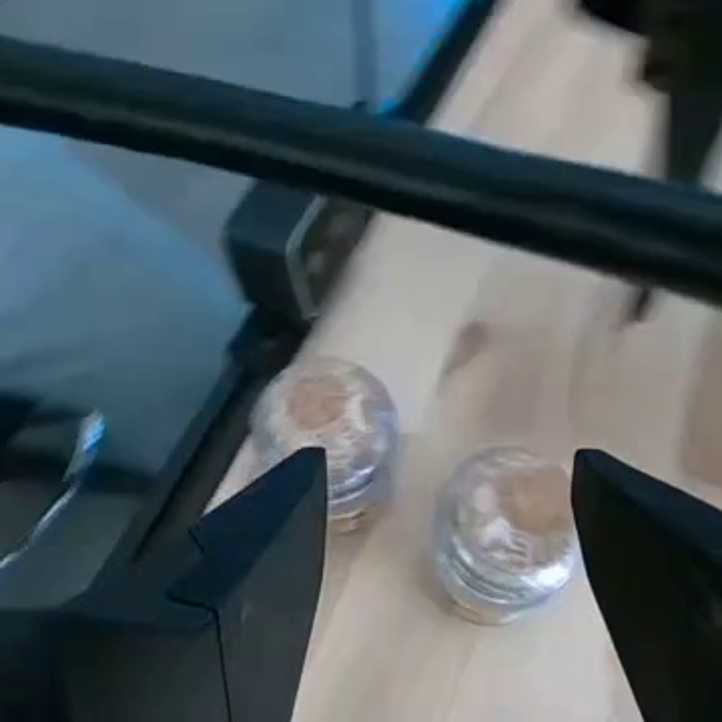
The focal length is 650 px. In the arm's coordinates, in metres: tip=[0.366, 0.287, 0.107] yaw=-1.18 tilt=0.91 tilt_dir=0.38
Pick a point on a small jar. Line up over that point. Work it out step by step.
Small jar: at (504, 512)
Going straight down, the gripper lands at: (419, 611)
Offset right in the picture ~ 0.018 m
Offset up in the picture ~ 0.012 m
Picture right, in the arm's axes = (cos(yaw), sin(yaw)) = (cos(-1.18), sin(-1.18)) = (0.381, -0.925)
Picture up, in the arm's axes = (-sin(yaw), cos(yaw)) = (0.925, 0.381)
Move = offset right * picture right + offset up * picture up = 0.018 * (0.381, -0.925) + 0.012 * (0.925, 0.381) = (0.018, -0.012) m
Target = tip + move = (0.366, 0.287) + (0.018, -0.012) = (0.384, 0.275) m
Length of the move = sqrt(0.018**2 + (-0.012)**2) = 0.022 m
Lined up already (within 0.02 m)? 0.022 >= 0.02, so no
